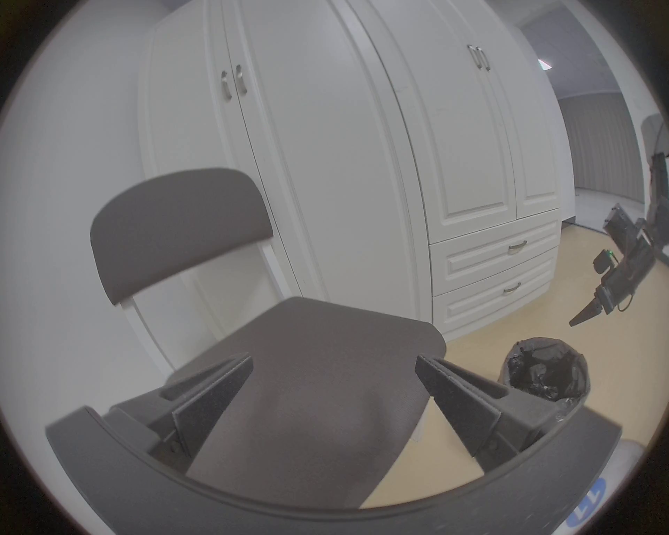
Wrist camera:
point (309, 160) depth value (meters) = 0.41
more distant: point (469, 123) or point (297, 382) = point (469, 123)
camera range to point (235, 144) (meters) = 0.38
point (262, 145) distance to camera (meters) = 0.39
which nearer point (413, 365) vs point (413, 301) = point (413, 365)
